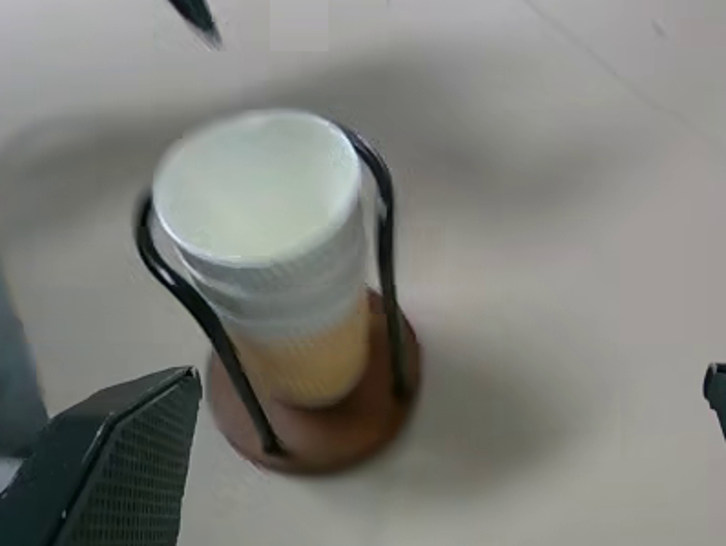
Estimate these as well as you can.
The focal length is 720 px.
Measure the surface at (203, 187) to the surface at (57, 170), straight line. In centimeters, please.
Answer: 25.7 cm
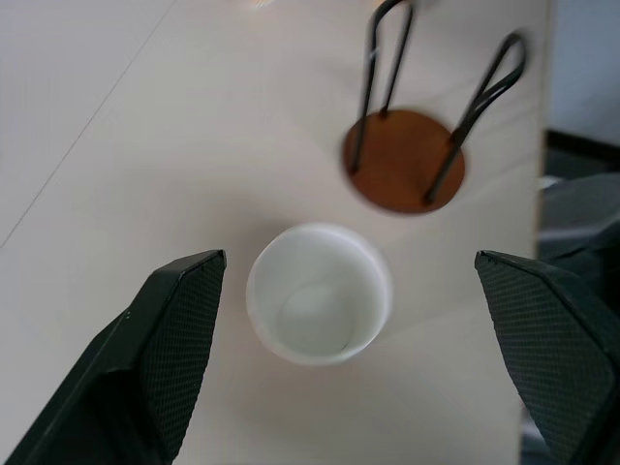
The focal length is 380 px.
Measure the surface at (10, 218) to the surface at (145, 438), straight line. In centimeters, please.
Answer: 32.2 cm
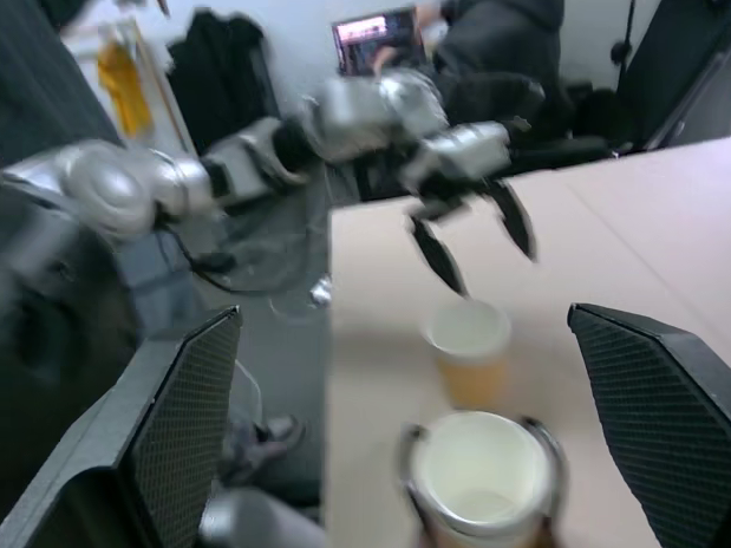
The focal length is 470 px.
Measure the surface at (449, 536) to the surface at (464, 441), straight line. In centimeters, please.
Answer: 4.8 cm
